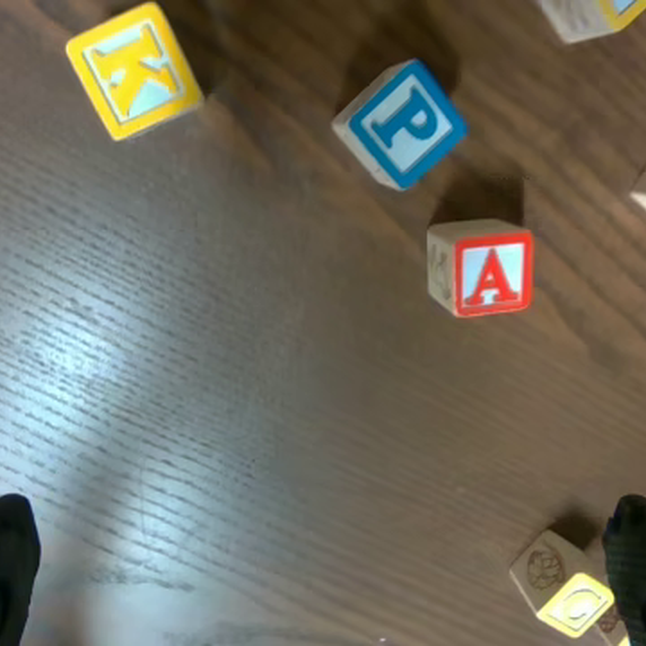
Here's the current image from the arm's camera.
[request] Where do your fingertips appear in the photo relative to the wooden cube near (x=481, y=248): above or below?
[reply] below
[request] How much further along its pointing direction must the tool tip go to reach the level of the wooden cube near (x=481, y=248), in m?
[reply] around 0.125 meters
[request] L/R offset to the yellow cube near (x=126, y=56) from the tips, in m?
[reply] 0.055 meters left
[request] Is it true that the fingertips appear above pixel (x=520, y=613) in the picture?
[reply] yes
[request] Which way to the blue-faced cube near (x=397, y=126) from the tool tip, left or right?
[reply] right
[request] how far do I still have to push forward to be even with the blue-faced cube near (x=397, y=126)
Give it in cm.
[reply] around 12.5 centimeters
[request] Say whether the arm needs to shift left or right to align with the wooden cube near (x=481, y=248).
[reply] right
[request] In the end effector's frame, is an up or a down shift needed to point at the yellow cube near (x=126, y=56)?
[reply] up
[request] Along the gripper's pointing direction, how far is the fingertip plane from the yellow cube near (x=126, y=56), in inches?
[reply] around 4.5 inches
